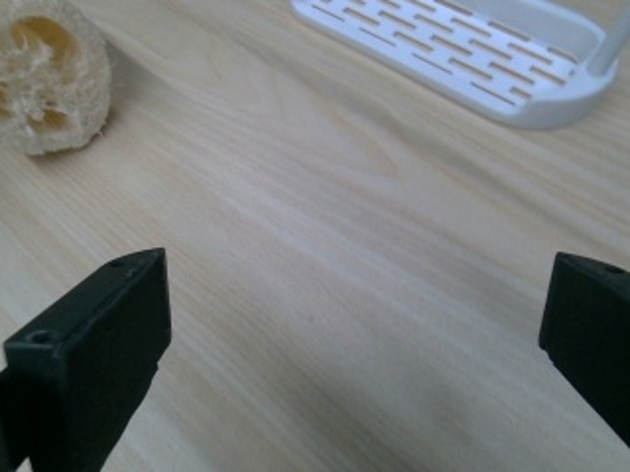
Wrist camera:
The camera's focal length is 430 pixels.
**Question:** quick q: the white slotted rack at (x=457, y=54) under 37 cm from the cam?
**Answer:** Yep.

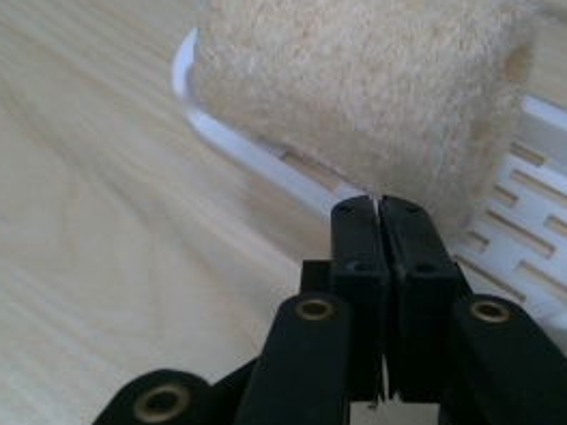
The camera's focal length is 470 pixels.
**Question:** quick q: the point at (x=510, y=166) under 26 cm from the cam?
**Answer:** Yep.

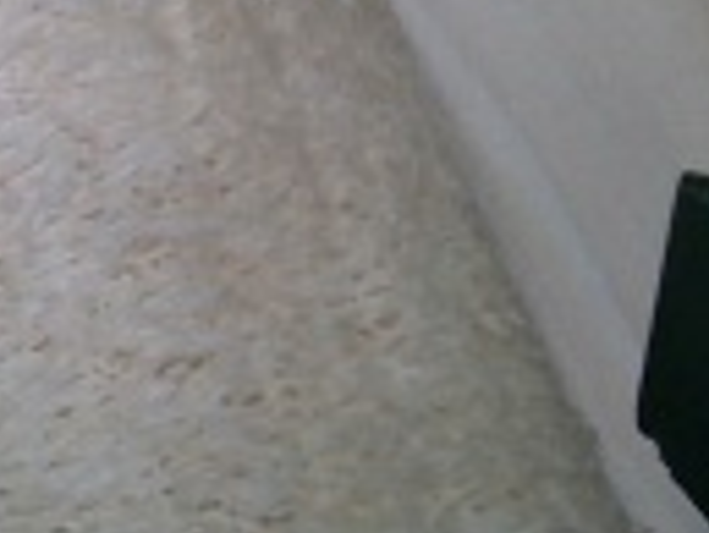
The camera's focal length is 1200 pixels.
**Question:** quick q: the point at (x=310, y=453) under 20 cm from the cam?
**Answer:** Yep.

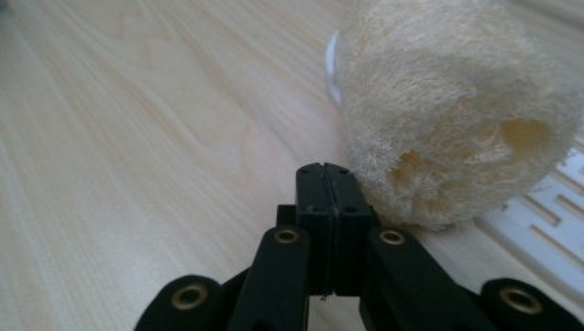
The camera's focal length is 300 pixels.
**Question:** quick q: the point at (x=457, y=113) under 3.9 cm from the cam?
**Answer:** Nope.

